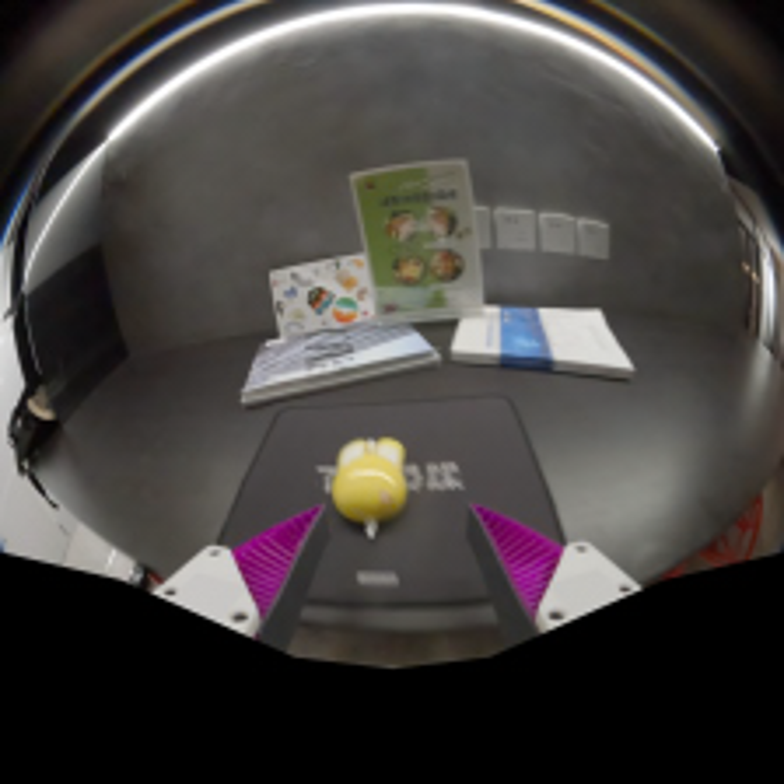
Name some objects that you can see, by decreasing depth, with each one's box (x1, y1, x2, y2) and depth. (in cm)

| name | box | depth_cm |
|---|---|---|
| white patterned card | [270, 252, 374, 340] | 61.9 |
| white wall socket | [494, 206, 536, 252] | 54.6 |
| white wall socket | [539, 214, 578, 256] | 53.4 |
| white wall socket | [578, 220, 609, 259] | 52.5 |
| green booklet | [350, 161, 483, 322] | 50.6 |
| gray magazine | [242, 322, 441, 406] | 49.2 |
| white and blue book | [452, 308, 634, 378] | 44.7 |
| black mouse pad | [220, 399, 564, 606] | 29.6 |
| yellow computer mouse | [332, 438, 406, 539] | 22.6 |

